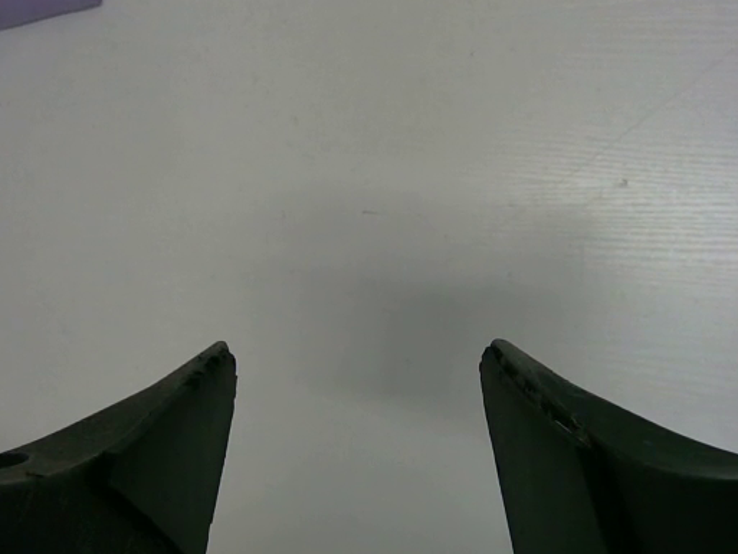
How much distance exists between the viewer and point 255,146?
0.385 meters

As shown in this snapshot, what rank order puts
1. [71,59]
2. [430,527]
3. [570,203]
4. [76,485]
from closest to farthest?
[76,485] < [570,203] < [430,527] < [71,59]

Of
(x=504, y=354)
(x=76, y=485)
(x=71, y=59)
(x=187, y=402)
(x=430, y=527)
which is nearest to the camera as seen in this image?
(x=76, y=485)

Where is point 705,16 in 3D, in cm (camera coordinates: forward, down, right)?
(29.3, -13.7, 17.7)

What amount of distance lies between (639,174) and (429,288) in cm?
13.6

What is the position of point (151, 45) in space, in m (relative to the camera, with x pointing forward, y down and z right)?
(0.405, -0.169, -0.159)

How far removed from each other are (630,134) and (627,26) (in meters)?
0.059

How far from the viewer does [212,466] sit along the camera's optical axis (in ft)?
0.406

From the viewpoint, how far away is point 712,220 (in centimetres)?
30.2

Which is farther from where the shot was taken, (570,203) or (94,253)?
(94,253)

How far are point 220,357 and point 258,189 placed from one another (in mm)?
270

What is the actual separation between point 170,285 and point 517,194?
255 millimetres

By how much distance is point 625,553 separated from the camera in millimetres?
70

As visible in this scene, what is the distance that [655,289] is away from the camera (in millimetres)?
314

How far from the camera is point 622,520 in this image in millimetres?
71

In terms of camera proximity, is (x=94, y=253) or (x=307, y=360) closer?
(x=307, y=360)

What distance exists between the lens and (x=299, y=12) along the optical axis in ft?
1.200

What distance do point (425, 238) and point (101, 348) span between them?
275mm

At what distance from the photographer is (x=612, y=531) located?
0.074 metres

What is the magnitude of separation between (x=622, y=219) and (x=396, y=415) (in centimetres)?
18.2

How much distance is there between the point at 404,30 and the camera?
1.132ft

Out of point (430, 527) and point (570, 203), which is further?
point (430, 527)

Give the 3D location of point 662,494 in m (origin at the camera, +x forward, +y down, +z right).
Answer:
(0.061, 0.023, 0.031)
